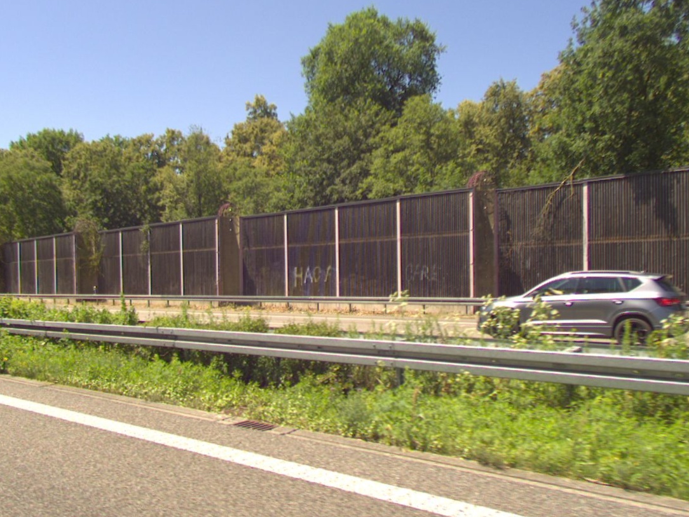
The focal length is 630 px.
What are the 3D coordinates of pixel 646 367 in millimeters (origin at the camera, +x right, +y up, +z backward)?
(2697, -955, -5913)

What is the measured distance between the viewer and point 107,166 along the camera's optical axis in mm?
69508

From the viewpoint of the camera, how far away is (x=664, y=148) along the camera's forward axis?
81.7ft

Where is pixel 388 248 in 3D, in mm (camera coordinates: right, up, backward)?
(2070, 436, -30880)

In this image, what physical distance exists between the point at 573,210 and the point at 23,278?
46915mm

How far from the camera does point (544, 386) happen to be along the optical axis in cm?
682

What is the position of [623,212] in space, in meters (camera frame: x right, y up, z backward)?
(10.58, 1.69, -25.26)

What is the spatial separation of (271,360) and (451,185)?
82.1ft

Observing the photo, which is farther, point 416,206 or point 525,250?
point 416,206

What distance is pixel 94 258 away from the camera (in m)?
47.2

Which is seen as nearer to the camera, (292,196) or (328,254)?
(328,254)

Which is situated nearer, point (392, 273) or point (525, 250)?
point (525, 250)

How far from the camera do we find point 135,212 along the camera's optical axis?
2695 inches

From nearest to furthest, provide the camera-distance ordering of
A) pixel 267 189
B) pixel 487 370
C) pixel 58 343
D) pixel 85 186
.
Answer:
1. pixel 487 370
2. pixel 58 343
3. pixel 267 189
4. pixel 85 186

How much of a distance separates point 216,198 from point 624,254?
2712 cm

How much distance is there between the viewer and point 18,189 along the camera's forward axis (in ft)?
187

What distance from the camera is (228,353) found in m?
9.25

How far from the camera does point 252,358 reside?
912cm

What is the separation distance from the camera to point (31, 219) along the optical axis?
63.3m

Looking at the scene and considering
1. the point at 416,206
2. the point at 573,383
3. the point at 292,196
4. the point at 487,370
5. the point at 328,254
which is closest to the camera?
the point at 573,383

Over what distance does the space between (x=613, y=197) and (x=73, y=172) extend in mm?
68908

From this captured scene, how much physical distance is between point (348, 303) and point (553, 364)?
23658 millimetres

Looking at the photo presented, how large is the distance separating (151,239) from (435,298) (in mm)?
22024
